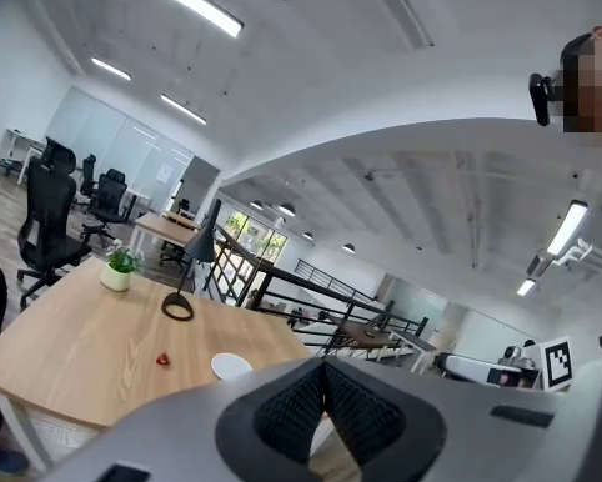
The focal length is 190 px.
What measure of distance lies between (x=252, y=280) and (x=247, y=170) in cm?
263.1

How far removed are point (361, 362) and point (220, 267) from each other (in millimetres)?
2701

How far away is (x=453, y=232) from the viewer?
12.269ft

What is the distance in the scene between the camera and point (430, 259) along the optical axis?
17.305ft

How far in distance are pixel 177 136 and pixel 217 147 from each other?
3.670 ft

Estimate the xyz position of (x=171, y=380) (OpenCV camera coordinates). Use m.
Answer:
(-0.368, 0.370, 0.387)

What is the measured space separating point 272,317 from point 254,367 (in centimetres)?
60.6

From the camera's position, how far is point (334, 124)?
5.520 ft

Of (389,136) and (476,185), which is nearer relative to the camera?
(389,136)

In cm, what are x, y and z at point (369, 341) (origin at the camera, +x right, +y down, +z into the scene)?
(73.7, 109.7, 179.8)

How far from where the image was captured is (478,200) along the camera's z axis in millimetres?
2399

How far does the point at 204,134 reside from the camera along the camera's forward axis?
4671mm

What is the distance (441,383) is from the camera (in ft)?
0.175

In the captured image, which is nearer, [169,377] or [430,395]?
[430,395]

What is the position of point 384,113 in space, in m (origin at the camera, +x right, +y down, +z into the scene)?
(0.569, -0.935, 1.159)

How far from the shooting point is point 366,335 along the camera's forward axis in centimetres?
200.0

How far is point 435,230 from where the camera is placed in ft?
13.554

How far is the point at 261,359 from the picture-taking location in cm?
70.6

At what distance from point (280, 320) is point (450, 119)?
157.1 cm

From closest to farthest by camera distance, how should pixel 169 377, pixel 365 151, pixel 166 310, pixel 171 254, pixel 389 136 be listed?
pixel 169 377, pixel 166 310, pixel 389 136, pixel 365 151, pixel 171 254

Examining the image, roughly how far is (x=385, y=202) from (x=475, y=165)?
250.0 cm

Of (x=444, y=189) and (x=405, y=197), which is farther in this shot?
(x=405, y=197)

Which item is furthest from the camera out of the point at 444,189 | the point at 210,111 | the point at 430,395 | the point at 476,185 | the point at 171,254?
the point at 210,111
